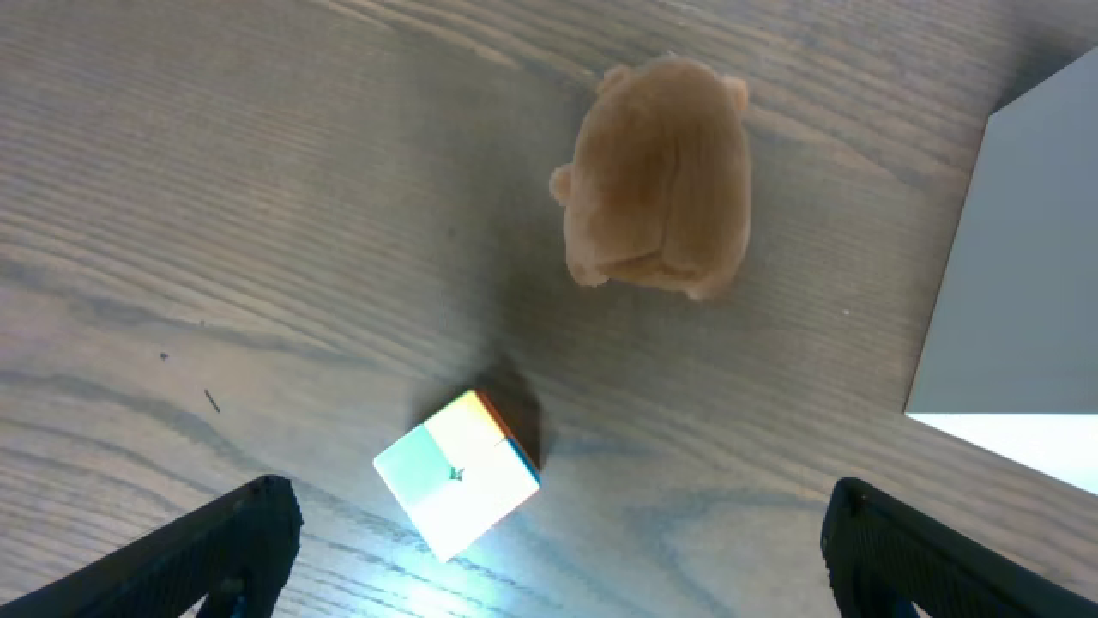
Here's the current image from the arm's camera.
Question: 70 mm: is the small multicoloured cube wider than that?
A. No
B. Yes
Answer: A.

